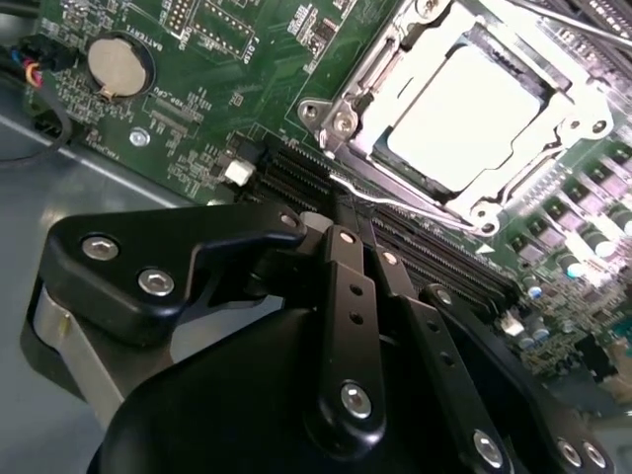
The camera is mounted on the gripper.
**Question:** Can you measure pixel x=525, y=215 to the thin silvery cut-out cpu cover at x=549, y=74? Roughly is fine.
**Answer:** about 6 centimeters

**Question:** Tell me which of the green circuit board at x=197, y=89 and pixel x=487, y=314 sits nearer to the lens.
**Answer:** the green circuit board at x=197, y=89

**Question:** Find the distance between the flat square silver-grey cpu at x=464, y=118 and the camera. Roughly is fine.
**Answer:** about 14 centimeters

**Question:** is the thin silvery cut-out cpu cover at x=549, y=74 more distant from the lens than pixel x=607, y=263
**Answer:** no

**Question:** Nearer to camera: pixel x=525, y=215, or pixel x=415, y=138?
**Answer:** pixel x=415, y=138

